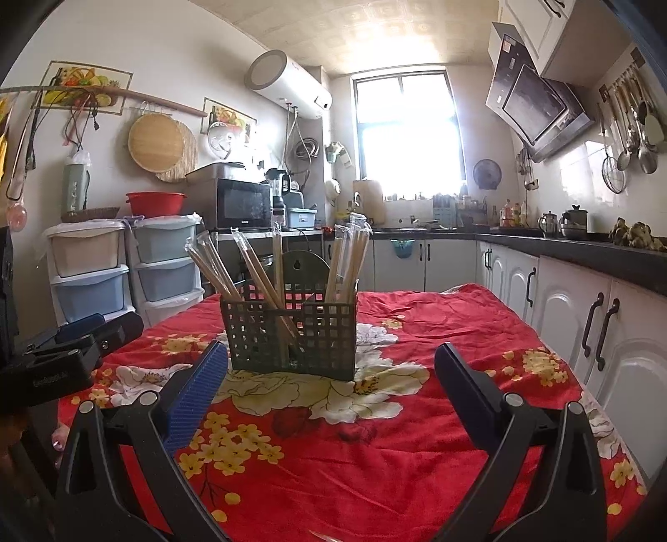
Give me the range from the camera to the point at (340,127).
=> 2.48 m.
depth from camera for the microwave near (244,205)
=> 1.25 m.
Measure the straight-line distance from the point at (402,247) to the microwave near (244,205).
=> 1.15 m.
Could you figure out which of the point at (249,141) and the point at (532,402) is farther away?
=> The point at (249,141).
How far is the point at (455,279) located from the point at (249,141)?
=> 1.92 m.
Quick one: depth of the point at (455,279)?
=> 1.78 m.
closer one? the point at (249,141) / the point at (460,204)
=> The point at (249,141).
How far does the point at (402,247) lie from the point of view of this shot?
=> 1.85 m.
